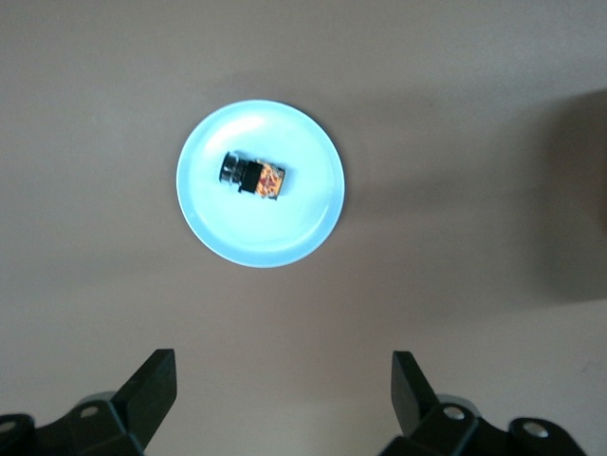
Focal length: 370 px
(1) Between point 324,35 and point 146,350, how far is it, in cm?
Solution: roughly 44.5 centimetres
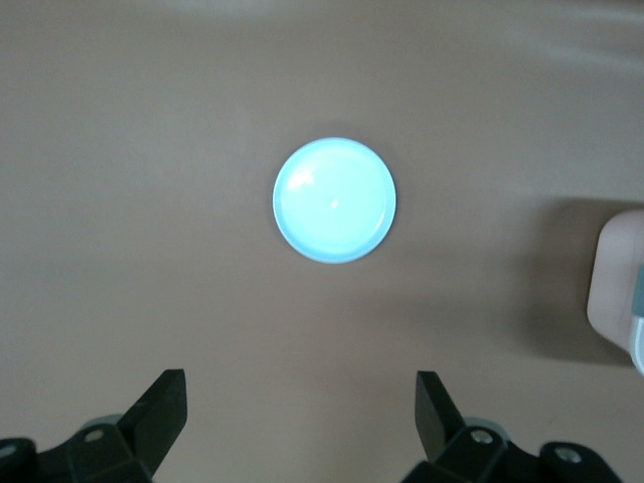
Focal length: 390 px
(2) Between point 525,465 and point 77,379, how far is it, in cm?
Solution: roughly 75.4 centimetres
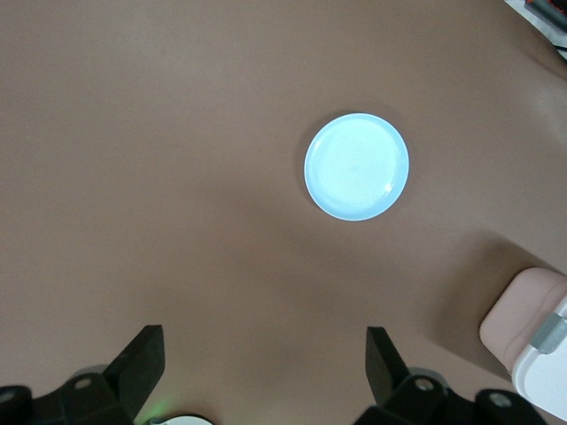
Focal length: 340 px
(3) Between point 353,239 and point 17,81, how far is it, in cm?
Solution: roughly 61.5 centimetres
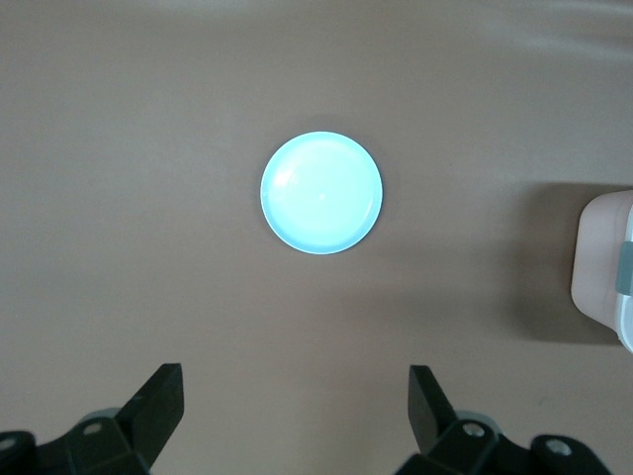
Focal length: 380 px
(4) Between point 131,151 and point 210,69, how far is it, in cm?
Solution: roughly 17.9 centimetres
